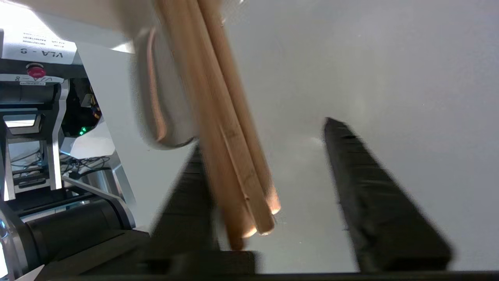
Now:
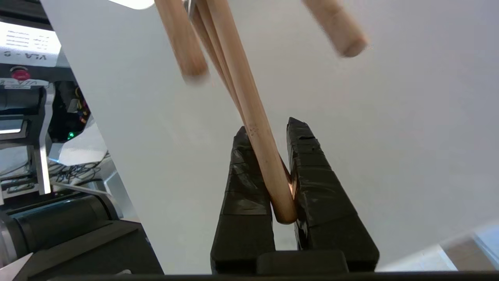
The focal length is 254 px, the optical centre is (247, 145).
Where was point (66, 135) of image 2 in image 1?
[79, 129]
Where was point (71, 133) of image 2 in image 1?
[83, 128]
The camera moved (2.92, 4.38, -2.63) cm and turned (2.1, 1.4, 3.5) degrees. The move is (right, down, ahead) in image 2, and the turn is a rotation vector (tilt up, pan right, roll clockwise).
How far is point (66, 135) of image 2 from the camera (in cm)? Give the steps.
Same point in image 1: (79, 129)
Lens distortion: small
Without the rotation = (79, 129) rotated by (-2.1, -1.4, -3.5) degrees = (70, 149)
Parallax in y = 149 - 135 = 14 px
Pixels from centre = 149 - 145 = 4 px
Depth = (focal length * move down - pixels from centre * move ahead) / parallax = (254 * 4.38 - 4 * (-2.63)) / 14 = (1112.52 - (-10.52)) / 14 = 1123.04 / 14 = 80.2 cm
